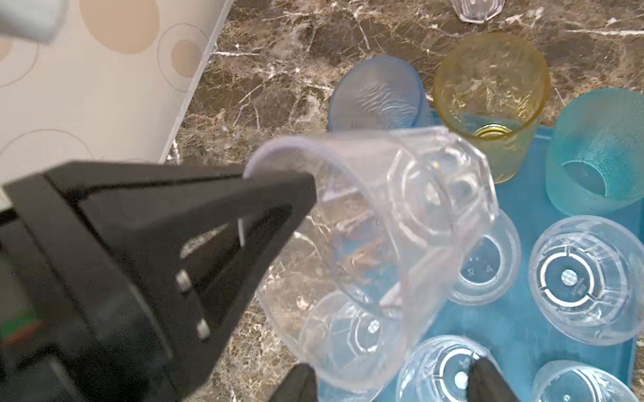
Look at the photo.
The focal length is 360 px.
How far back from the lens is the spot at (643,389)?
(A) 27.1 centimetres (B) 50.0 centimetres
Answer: A
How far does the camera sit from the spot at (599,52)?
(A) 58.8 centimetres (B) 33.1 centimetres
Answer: B
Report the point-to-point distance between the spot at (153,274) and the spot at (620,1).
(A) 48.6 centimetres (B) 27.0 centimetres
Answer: A
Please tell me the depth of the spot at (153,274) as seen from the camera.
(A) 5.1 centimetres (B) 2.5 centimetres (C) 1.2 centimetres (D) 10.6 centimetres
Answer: D
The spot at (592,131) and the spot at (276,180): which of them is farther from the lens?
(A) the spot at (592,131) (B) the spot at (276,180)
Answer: A
